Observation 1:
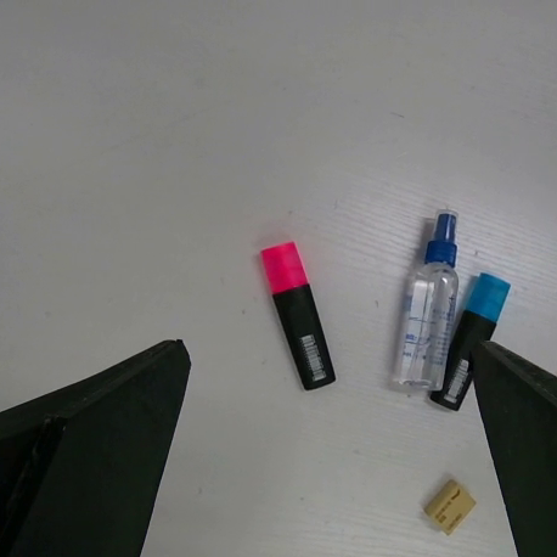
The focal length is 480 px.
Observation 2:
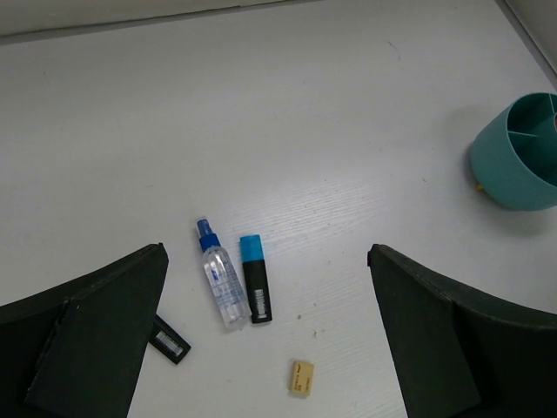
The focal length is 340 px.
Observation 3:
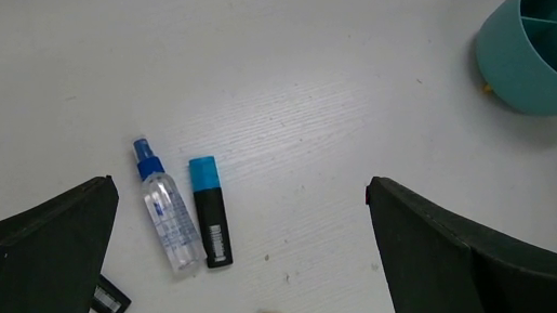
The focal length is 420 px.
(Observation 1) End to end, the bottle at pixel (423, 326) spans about 13 cm.
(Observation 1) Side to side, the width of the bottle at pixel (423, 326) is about 4 cm.
